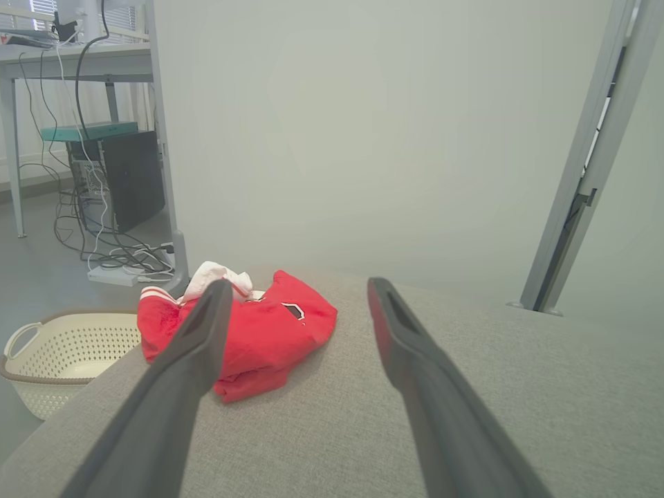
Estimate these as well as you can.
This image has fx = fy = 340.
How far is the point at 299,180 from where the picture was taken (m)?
0.864 m.
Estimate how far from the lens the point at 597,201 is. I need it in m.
0.688 m.
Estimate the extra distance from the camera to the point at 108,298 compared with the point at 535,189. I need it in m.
0.435 m.
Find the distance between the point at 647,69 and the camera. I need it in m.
0.595 m.
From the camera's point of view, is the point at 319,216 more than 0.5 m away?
Yes.
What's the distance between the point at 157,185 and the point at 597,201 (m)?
1.806 m.
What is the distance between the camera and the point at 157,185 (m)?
1.747 m.
